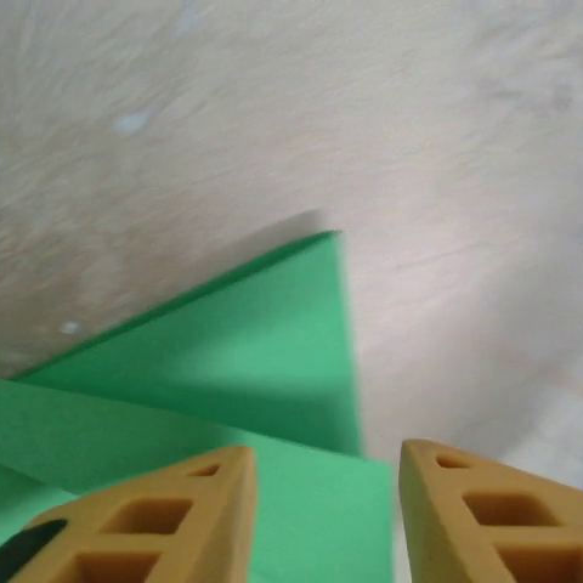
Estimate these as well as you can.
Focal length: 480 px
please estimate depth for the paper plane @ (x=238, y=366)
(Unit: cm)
10.7
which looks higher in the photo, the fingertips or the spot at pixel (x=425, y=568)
the fingertips
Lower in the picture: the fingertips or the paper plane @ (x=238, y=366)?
the fingertips
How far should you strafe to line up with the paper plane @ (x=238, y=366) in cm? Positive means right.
-1.9
